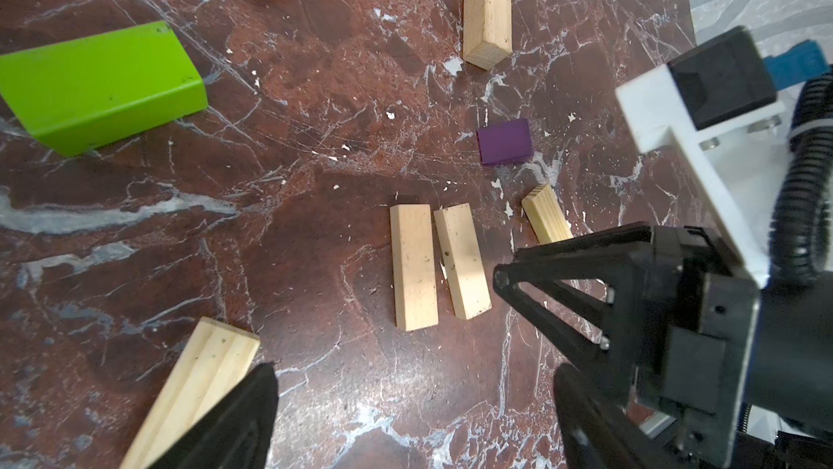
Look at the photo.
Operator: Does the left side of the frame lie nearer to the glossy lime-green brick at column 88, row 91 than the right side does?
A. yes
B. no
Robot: A
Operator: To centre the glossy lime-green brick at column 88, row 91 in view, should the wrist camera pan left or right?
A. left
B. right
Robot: A
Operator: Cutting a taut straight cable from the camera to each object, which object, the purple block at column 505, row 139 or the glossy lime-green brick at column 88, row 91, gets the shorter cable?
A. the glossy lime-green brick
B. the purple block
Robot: A
